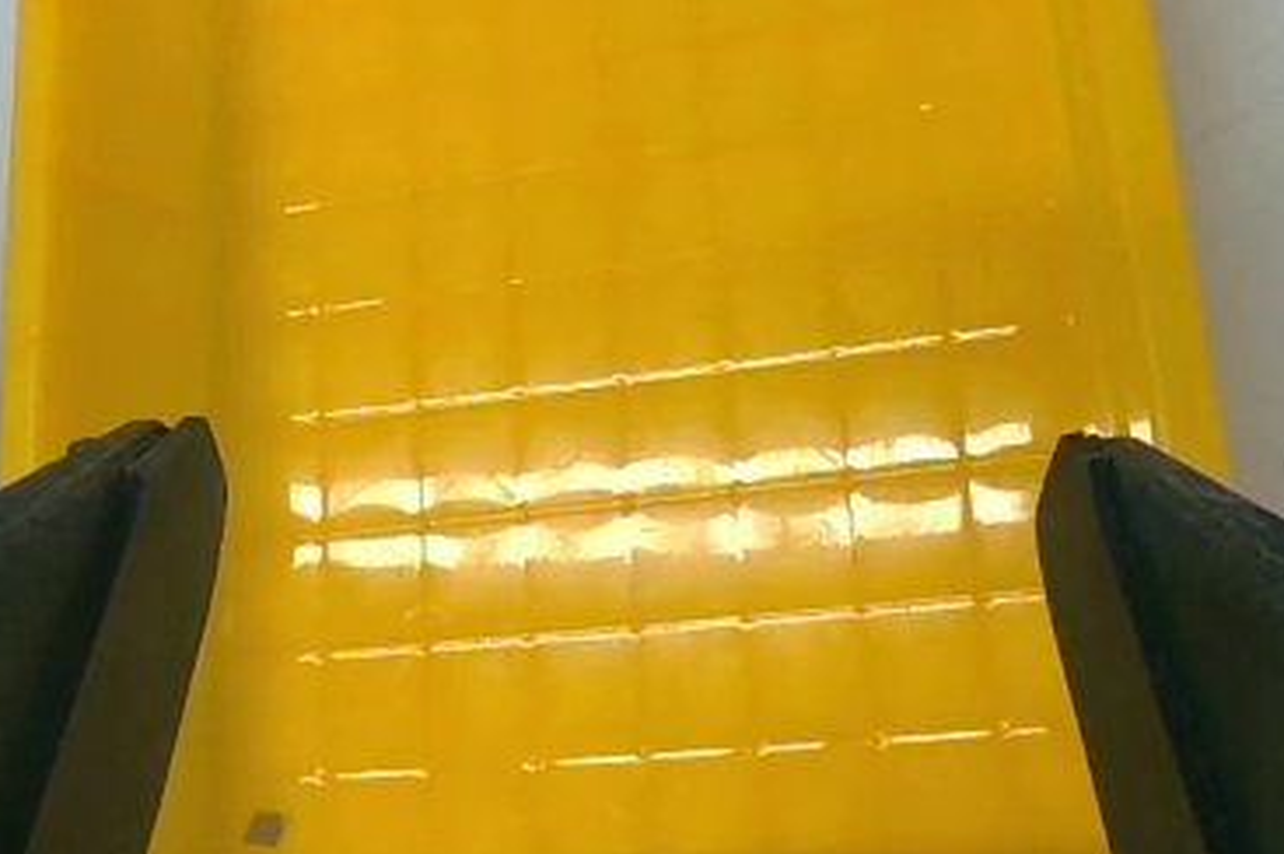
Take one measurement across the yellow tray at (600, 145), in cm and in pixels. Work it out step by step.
Actual span ≈ 24.5 cm
Opposite edges: (11, 252), (1183, 230)
Span in the image = √((1183 - 11)² + (252 - 230)²) = 1172 px
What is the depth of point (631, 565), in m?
0.34
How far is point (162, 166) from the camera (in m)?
0.37
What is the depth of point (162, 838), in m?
0.33
